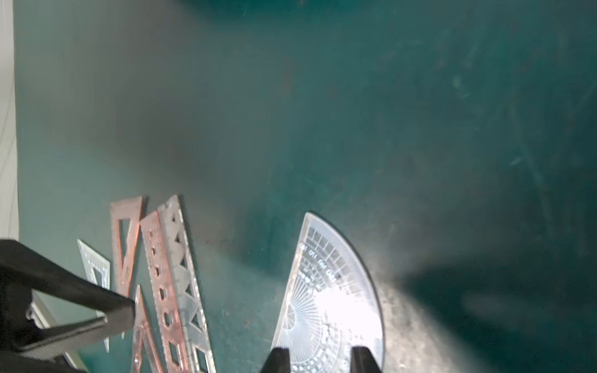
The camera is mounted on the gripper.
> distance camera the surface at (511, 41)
Approx. 9.7 cm.
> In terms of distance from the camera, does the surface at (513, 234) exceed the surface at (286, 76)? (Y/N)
N.
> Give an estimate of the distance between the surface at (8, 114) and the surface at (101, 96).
Approx. 35.3 cm.
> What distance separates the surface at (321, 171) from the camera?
Approx. 14.2 cm.
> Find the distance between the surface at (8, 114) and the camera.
Approx. 51.1 cm.
